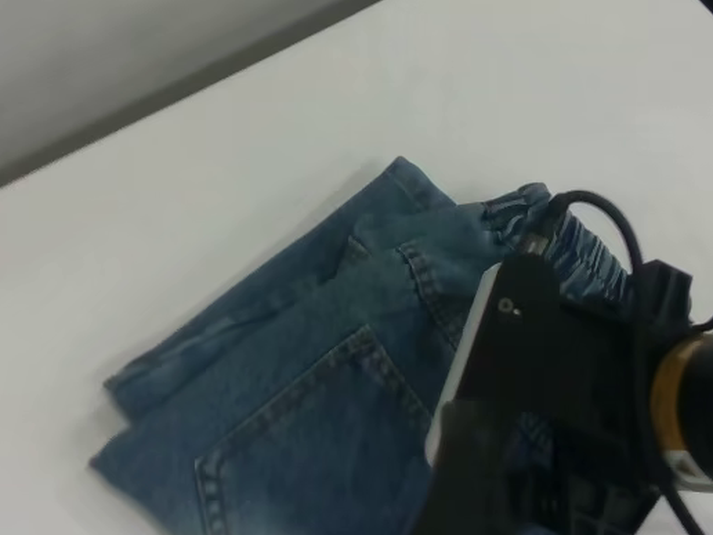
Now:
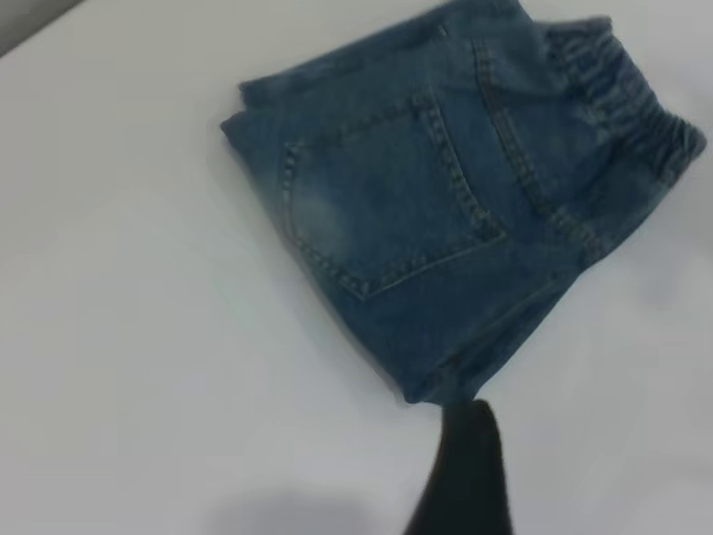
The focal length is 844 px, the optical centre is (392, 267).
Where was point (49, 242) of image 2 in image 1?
out of view
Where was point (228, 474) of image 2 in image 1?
out of view
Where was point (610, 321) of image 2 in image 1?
out of view
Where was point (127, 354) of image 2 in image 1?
out of view
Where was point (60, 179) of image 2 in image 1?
out of view
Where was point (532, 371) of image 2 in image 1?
out of view
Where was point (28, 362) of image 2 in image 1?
out of view
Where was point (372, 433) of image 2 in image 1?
out of view
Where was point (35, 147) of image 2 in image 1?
out of view
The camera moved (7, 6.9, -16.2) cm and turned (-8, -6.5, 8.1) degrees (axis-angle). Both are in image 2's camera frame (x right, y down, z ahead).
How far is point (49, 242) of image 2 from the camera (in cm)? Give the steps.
Same point in image 1: out of view, so can't triangulate
Estimated depth ≈ 54.1 cm
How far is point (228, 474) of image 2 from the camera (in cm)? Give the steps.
Same point in image 1: out of view, so can't triangulate
Estimated depth ≈ 50.9 cm
